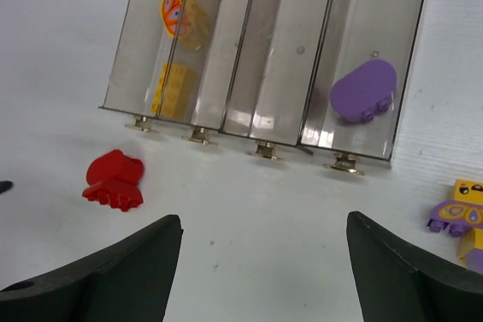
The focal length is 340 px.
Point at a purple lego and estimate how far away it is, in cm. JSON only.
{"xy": [363, 94], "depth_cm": 30.6}
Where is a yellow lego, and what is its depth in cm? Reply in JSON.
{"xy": [468, 191], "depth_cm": 27.2}
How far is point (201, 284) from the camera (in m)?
0.389
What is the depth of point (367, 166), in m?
0.333
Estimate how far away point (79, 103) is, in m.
0.481
